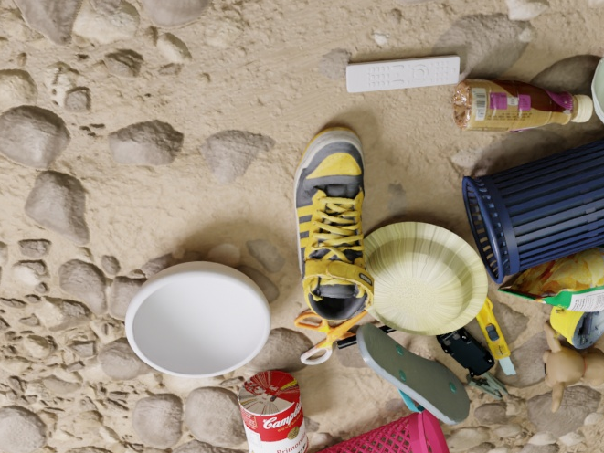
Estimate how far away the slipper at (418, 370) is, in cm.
119.8
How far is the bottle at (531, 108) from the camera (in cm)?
98.9
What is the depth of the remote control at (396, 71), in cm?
95.2
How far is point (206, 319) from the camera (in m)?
1.032
